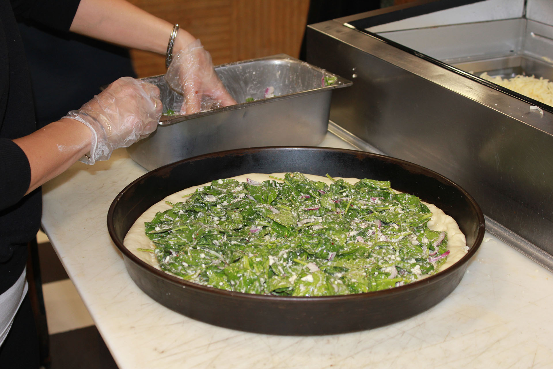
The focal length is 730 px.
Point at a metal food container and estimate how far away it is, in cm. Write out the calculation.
Pixel: (245, 117)
Opposite edges: (127, 149), (351, 82)
Size in pixels = √((351 − 127)² + (149 − 82)²) = 234 px
Actual size ≈ 31.4 cm
Depth = focal length × actual size / size in pixels = 730 × 31.4 / 234 = 98.0 cm
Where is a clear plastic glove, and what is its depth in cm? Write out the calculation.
Pixel: (120, 116)
Opposite edges: (80, 160), (156, 87)
Size in pixels = √((156 − 80)² + (160 − 87)²) = 105 px
Actual size ≈ 12.6 cm
Depth = focal length × actual size / size in pixels = 730 × 12.6 / 105 = 87.6 cm
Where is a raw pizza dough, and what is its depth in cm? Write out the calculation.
Pixel: (162, 206)
Opposite edges: (137, 220), (458, 225)
Size in pixels = √((458 − 137)² + (225 − 220)²) = 321 px
Actual size ≈ 36.5 cm
Depth = focal length × actual size / size in pixels = 730 × 36.5 / 321 = 83.0 cm
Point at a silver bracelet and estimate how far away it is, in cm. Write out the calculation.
Pixel: (170, 46)
Opposite edges: (166, 67), (176, 24)
Size in pixels = √((176 − 166)² + (67 − 24)²) = 44 px
Actual size ≈ 6.3 cm
Depth = focal length × actual size / size in pixels = 730 × 6.3 / 44 = 104.5 cm
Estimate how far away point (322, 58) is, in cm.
113.6
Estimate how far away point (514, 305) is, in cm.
76.2
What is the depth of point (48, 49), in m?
1.12
